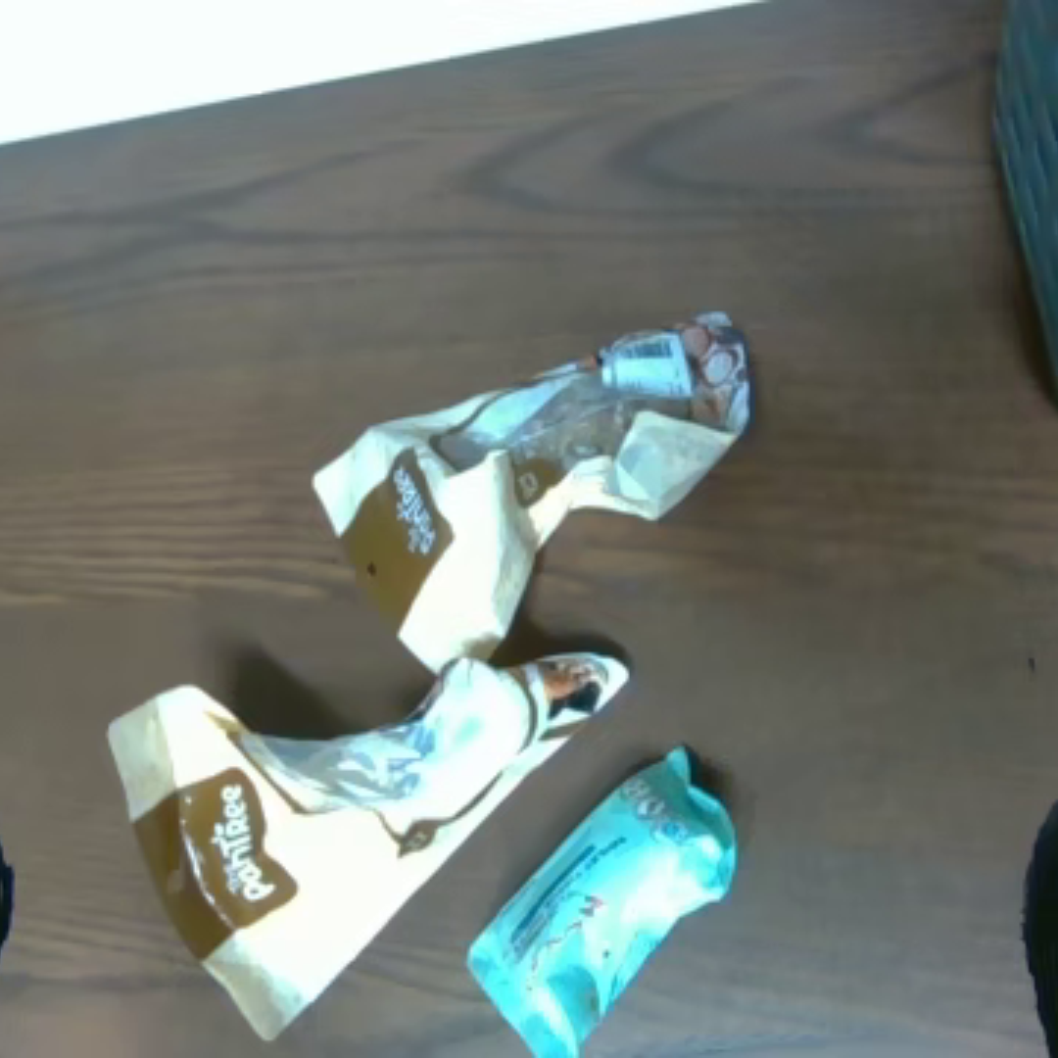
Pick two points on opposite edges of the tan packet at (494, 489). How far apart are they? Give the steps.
Real span: about 22.1 cm
Edge pixels: (367, 592), (715, 312)
Span in pixels = sqrt((715 - 367)^2 + (592 - 312)^2) = 447 px
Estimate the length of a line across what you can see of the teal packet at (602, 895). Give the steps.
Real span: about 5.2 cm
Edge pixels: (557, 853), (656, 945)
Span in pixels = sqrt((656 - 557)^2 + (945 - 853)^2) = 135 px
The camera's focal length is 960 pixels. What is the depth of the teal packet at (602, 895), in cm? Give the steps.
Depth = focal length * real span / span in pixels = 960 * 5.2 / 135 = 37.0 cm
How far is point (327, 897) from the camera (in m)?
0.41
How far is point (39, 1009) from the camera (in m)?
0.45
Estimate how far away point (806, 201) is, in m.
0.49
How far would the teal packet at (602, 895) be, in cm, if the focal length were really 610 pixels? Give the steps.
Depth = focal length * real span / span in pixels = 610 * 5.2 / 135 = 23.5 cm
